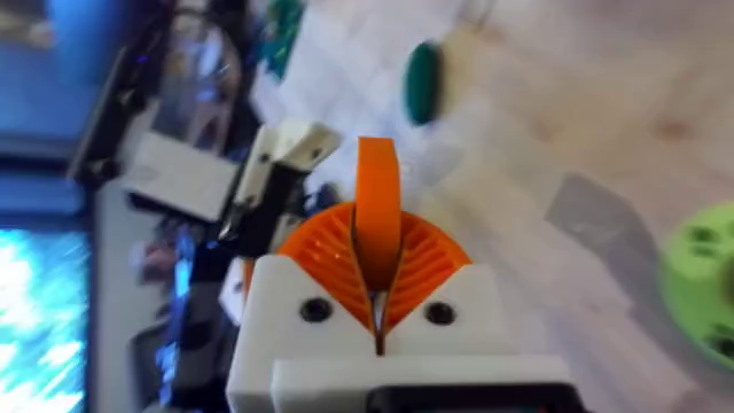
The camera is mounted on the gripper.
Question: how long the dark green vegetable in real life
Answer in meters. Just the number.
Answer: 0.088

Question: Let me know the depth of the dark green vegetable. Answer in meters. Just the number.
Answer: 0.434

Question: Let's figure out how wide the dark green vegetable is. Answer in meters. Just the number.
Answer: 0.044

